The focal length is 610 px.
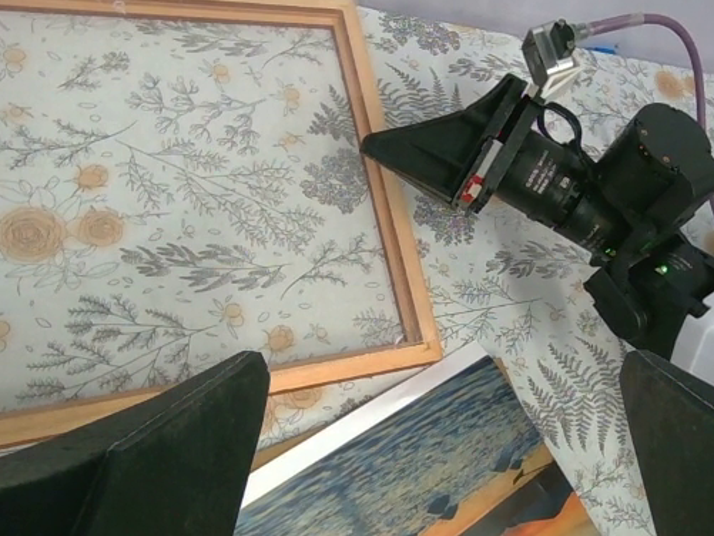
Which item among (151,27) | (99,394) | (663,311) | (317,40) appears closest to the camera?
(663,311)

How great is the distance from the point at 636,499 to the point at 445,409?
18.5 centimetres

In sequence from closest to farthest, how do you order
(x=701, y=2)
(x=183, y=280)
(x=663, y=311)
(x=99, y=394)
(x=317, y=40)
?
1. (x=663, y=311)
2. (x=99, y=394)
3. (x=183, y=280)
4. (x=317, y=40)
5. (x=701, y=2)

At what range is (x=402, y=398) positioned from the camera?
452 millimetres

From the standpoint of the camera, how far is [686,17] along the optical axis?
2.014ft

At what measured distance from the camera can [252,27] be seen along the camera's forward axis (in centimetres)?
54.2

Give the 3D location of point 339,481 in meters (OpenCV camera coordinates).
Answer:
(-0.010, 0.145, 0.422)

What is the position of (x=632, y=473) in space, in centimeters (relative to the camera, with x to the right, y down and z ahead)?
(23.0, 17.3, 48.0)

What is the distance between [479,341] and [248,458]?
0.372m

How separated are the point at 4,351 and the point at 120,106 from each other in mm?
192

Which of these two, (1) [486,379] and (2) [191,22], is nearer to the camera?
(1) [486,379]

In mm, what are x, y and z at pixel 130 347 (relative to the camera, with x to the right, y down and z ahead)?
(-145, 52, 428)

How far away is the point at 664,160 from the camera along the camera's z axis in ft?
1.149

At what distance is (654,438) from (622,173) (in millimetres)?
304

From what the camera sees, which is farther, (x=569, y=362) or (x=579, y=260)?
(x=579, y=260)

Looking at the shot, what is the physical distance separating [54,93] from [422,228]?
0.286m

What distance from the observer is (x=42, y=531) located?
7.2 centimetres

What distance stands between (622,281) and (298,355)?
0.234 metres

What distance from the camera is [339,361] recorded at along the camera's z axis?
444mm

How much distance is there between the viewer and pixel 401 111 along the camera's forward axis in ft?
1.806

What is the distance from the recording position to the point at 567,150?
42.7cm

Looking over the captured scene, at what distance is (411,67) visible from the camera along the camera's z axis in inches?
22.54

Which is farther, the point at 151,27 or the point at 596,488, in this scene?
the point at 151,27
